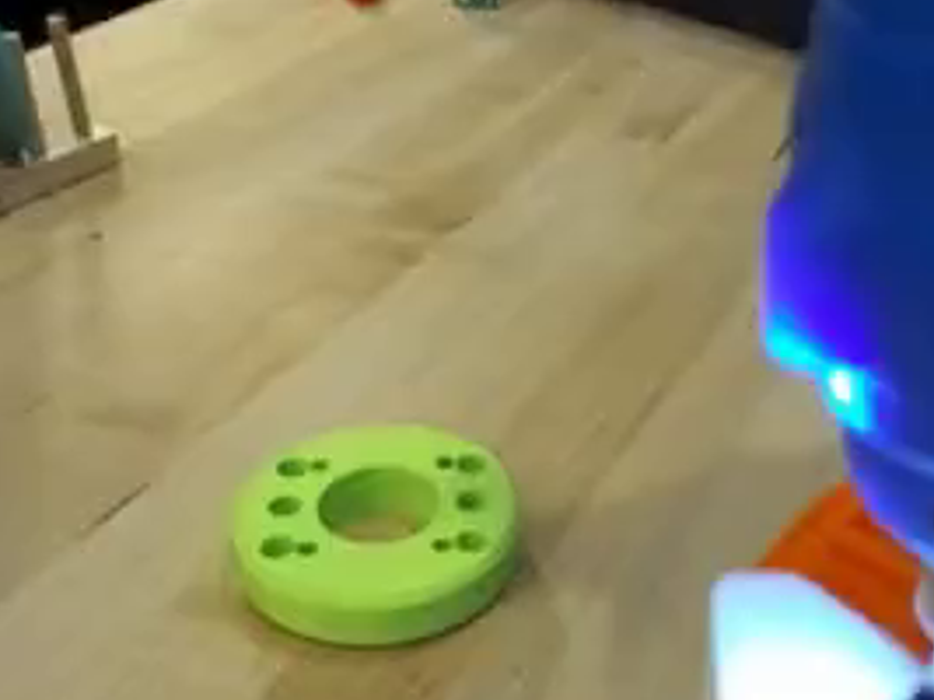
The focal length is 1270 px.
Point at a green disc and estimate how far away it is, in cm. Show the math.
Position in the image: (376, 519)
Edges: (236, 537), (515, 537)
Apparent size = 515 − 236 = 279 px
True size ≈ 8.4 cm
Depth = focal length × true size / apparent size = 1270 × 8.4 / 279 = 38.2 cm
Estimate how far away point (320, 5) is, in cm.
82.2
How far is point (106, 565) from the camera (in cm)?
39.9
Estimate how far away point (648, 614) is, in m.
0.395
